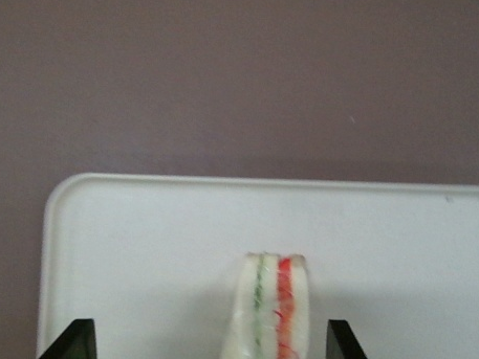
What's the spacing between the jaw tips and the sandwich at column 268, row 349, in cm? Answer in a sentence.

Measured at the fingertips, my distance to the sandwich at column 268, row 349 is 13.3 cm.

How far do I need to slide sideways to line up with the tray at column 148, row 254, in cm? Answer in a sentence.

Seen from the wrist camera, the tray at column 148, row 254 is offset from the fingertips by 6.3 cm to the left.

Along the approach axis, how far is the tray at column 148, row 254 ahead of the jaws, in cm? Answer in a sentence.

Ignoring sideways offset, the tray at column 148, row 254 is ahead of the fingertips along the gripper's pointing direction by 15.3 cm.

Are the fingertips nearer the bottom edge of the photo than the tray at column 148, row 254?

Yes.

